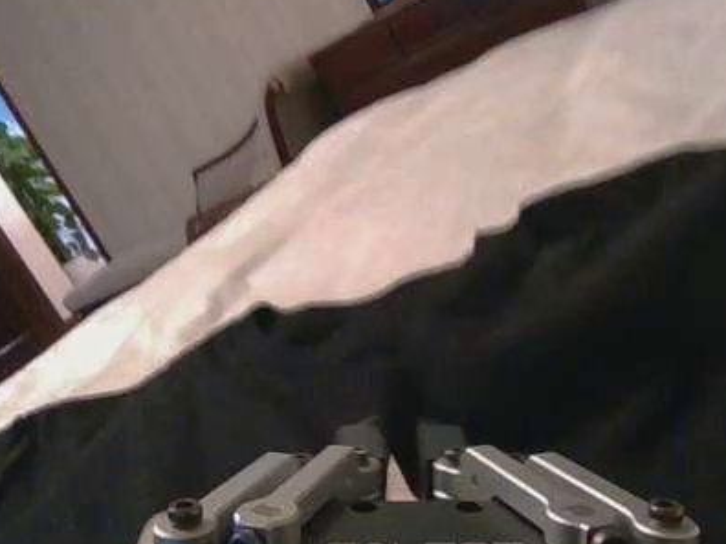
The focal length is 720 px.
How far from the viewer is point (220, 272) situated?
69.6 cm

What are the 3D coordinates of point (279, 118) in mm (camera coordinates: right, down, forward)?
(-364, -674, 3146)

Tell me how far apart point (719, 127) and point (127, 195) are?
4352mm

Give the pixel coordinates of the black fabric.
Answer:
(609, 308)

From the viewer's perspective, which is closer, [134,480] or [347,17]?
[134,480]

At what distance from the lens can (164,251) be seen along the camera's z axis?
3653 millimetres

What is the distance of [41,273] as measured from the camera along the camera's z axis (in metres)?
5.150

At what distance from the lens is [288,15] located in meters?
3.683

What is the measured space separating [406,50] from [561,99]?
8.253 ft

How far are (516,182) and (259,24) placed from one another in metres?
3.491

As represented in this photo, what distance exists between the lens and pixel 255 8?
371.9 cm

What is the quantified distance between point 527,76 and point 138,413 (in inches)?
27.69

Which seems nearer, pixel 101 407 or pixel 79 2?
pixel 101 407

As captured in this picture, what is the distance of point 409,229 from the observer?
0.572 m

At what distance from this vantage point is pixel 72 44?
4.134 m

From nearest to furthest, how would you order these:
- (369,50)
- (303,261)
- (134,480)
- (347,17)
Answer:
(134,480)
(303,261)
(369,50)
(347,17)

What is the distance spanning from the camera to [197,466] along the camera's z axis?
1.162 feet

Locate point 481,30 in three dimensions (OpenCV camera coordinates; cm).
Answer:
(48.8, -99.7, 295.3)
